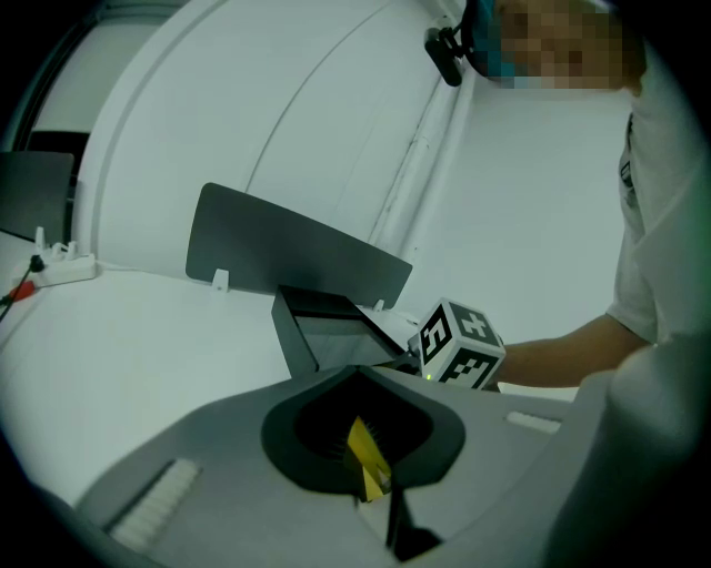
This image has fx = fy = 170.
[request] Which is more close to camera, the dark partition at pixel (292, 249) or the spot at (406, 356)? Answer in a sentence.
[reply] The spot at (406, 356) is closer.
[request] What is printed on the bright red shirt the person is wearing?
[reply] The person's shirt is white, not bright red.
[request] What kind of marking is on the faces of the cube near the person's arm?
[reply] Black and white square marker patterns
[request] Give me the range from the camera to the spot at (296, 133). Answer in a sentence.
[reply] That's 40.8 centimeters.
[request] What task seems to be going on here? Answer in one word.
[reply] Grasping
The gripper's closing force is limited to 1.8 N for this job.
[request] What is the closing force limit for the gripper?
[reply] 1.8 N
